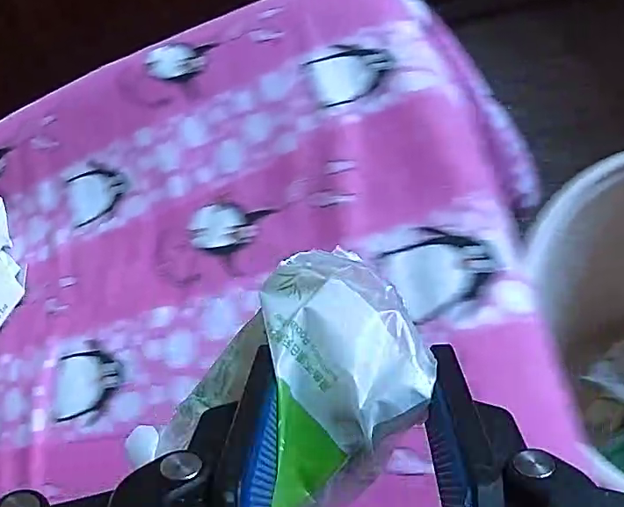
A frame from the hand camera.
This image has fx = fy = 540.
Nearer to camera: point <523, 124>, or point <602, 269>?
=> point <602, 269>
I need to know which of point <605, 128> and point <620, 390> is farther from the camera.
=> point <605, 128>
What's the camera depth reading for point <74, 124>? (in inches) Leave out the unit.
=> 15.0
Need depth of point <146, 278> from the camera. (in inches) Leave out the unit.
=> 12.2
